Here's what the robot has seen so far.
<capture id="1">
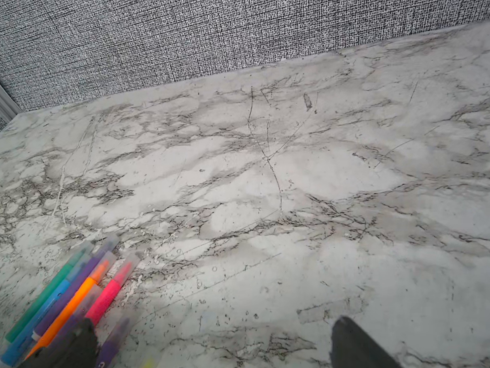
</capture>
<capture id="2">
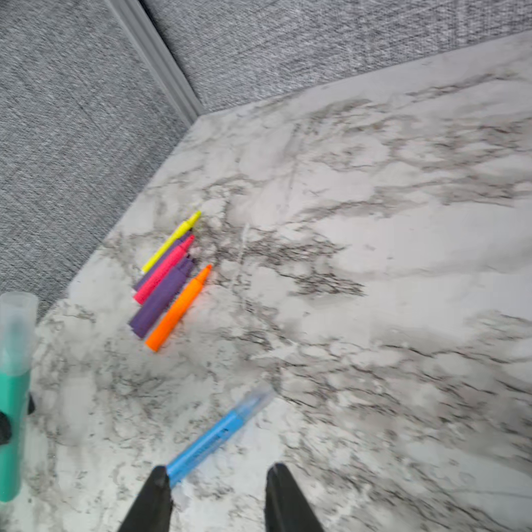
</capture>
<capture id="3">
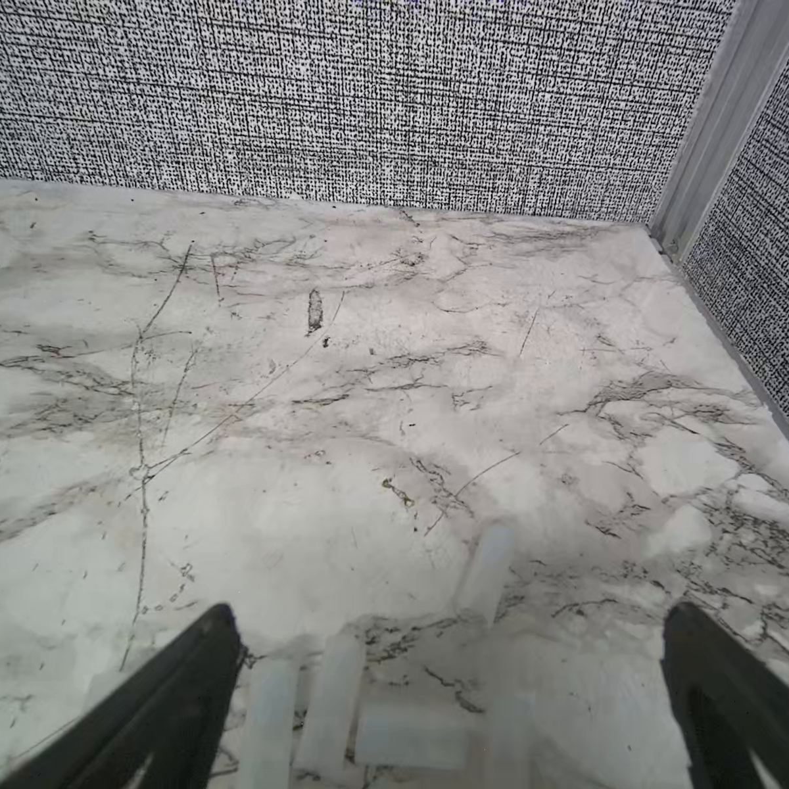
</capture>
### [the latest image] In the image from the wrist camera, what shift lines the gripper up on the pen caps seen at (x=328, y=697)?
Pointing the fingers straight at the pen caps seen at (x=328, y=697) calls for a shift of 46 millimeters to the left and 74 millimeters down.

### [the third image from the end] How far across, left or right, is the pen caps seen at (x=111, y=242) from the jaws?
For the fingers to line up with the pen caps seen at (x=111, y=242), the hand should shift 142 millimeters to the left.

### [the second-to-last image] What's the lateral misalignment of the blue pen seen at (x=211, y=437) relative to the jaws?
Lining my fingers up with the blue pen seen at (x=211, y=437) takes a sideways move of 10 millimeters to the left.

